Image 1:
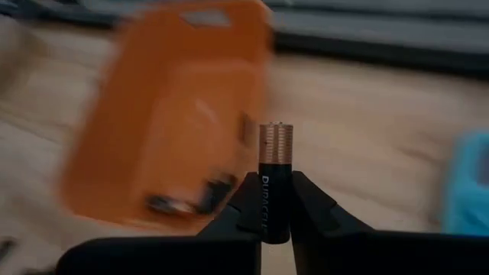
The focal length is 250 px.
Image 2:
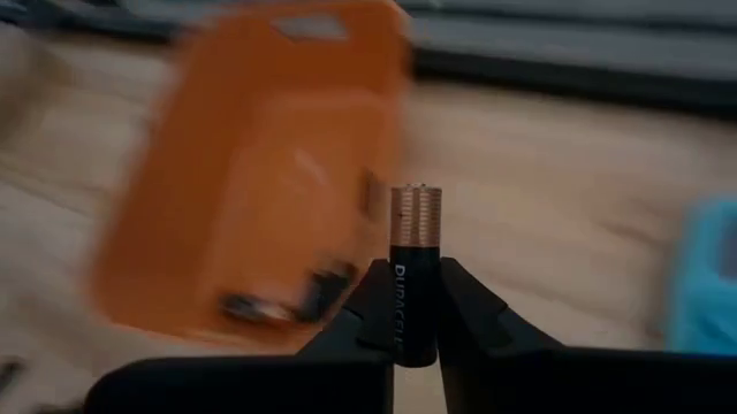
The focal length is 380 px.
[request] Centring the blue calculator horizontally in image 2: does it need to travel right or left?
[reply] Left.
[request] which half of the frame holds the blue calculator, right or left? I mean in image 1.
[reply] Right.
